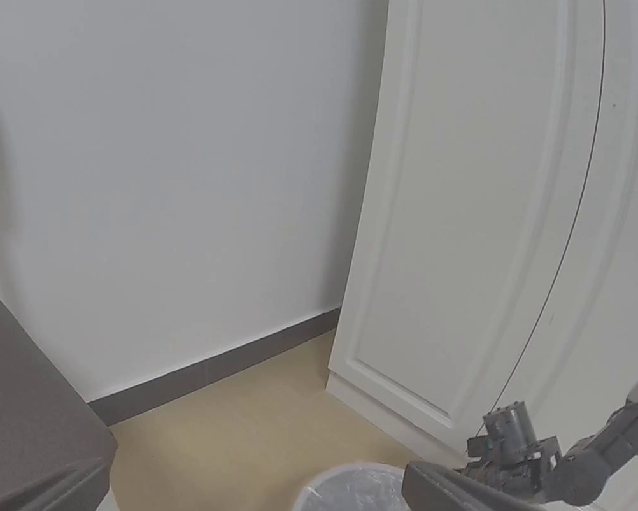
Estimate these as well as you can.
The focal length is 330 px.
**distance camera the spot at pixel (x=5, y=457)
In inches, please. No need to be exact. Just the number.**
4

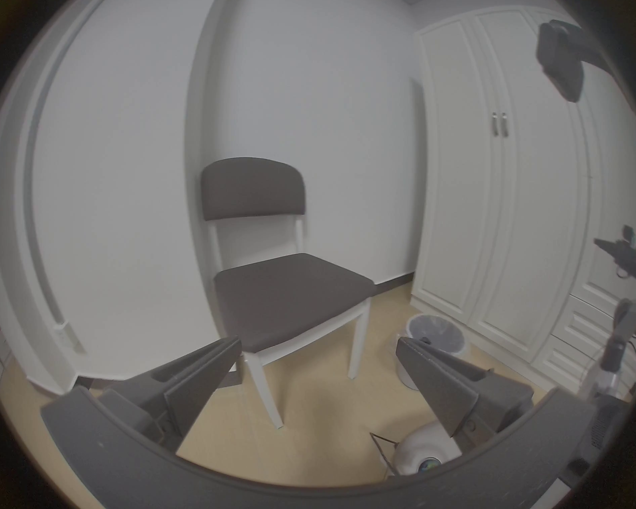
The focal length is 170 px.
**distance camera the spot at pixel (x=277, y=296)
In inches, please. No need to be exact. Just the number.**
16

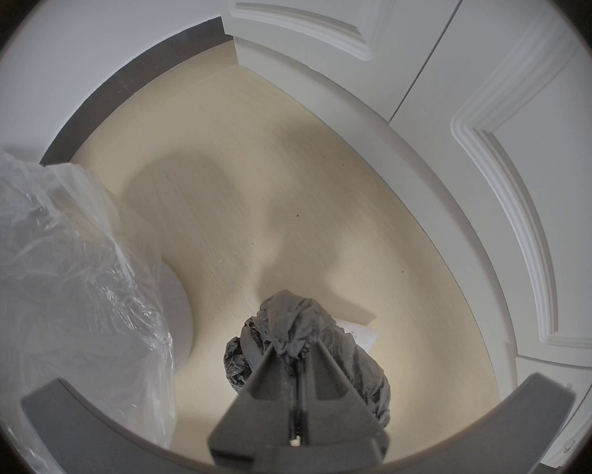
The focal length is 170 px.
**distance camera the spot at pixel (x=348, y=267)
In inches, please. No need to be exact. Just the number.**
9

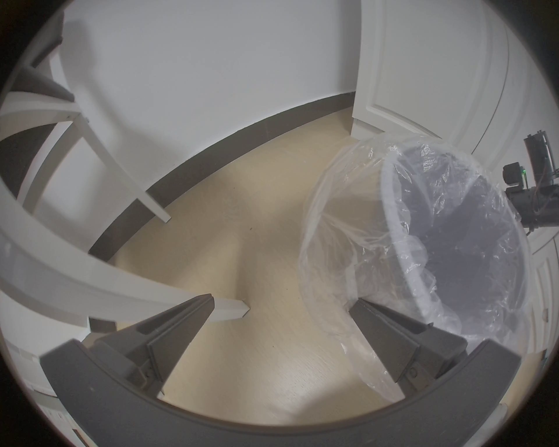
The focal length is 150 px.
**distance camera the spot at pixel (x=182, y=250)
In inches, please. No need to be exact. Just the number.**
14

